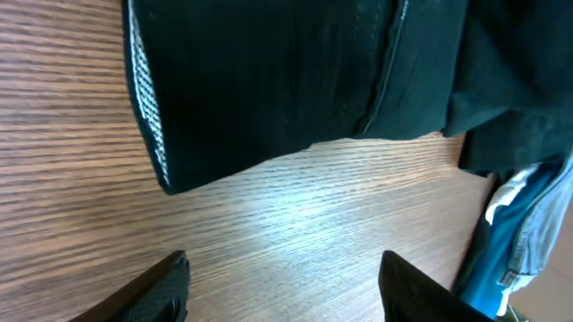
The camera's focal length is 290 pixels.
the black cloth seen at 285,74 forward separation from the jaw tips along the approach axis (m): 0.022
end effector to the fabric seen at 482,294 axial (m): 0.214
hand lateral shift for the fabric seen at 482,294 (m): right 0.279
pre-approach TCP alignment for the black cloth seen at 285,74 (m): right 0.000, up 0.057
